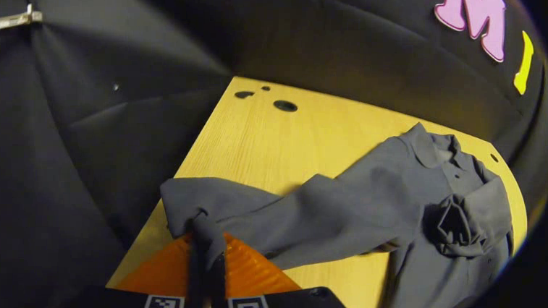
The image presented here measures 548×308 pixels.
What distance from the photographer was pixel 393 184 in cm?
31.8

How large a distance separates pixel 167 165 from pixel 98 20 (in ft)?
1.484

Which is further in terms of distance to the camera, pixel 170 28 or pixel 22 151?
pixel 170 28

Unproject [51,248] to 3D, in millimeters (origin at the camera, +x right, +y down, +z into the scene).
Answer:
(-464, 269, 293)

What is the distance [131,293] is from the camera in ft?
0.199

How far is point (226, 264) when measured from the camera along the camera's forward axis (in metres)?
0.102

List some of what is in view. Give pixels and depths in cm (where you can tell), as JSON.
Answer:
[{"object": "garment", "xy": [397, 208], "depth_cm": 28.6}, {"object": "sleeve cuff", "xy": [198, 215]}]

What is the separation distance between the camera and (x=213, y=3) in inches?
14.35

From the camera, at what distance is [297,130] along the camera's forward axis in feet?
1.450

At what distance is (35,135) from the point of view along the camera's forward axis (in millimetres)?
258

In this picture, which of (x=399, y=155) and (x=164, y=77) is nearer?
(x=399, y=155)

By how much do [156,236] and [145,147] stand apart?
0.390 m

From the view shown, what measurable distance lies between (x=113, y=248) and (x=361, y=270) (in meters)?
0.630

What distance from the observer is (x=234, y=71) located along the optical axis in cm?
54.0

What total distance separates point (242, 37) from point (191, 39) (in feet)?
0.384

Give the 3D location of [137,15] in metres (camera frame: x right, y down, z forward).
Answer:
(-0.259, -0.326, 0.331)

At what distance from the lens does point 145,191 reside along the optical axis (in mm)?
550

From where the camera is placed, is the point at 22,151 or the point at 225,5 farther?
the point at 225,5
